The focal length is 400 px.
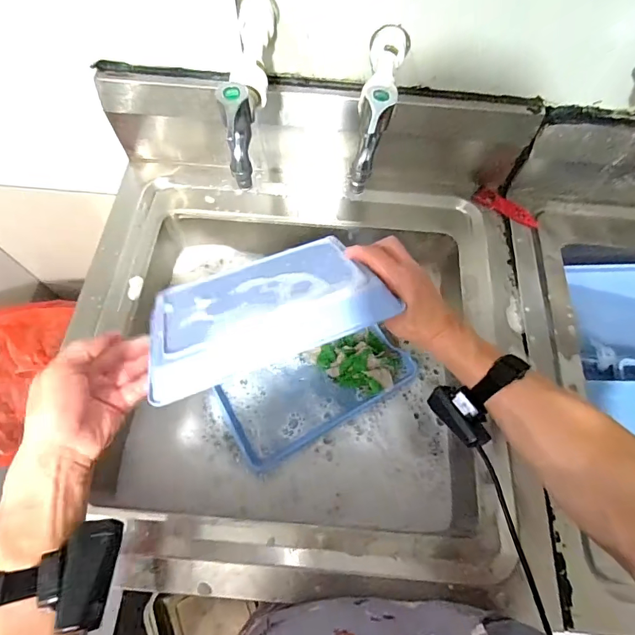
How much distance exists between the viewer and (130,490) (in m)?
0.540

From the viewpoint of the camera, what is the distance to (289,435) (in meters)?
0.587

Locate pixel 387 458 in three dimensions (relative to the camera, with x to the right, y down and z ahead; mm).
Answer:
(101, 204, 584)

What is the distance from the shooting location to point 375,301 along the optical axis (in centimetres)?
42.6

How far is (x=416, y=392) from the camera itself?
62.6cm

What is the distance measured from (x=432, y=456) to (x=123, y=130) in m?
0.671

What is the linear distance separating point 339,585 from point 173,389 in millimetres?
268

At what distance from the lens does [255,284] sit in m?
0.489

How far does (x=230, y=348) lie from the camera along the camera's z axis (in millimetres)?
413

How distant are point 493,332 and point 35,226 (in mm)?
1204

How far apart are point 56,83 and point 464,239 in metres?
1.091

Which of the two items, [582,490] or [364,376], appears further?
[364,376]

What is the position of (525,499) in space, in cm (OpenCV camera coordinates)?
(23.4, 20.5, 45.6)

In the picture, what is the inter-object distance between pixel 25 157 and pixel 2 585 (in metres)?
1.091

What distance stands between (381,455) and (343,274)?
0.936 ft

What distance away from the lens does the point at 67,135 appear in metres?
1.093

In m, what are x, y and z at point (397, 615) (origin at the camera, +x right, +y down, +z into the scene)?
(0.065, 0.240, 0.326)

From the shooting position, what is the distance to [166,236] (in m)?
0.653

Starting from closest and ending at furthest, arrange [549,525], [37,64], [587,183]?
[549,525], [587,183], [37,64]

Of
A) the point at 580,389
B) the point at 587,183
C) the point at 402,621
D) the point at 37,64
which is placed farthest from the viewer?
the point at 37,64

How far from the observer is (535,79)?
55.9 cm

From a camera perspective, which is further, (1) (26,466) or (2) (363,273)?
(2) (363,273)

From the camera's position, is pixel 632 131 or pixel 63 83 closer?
pixel 632 131
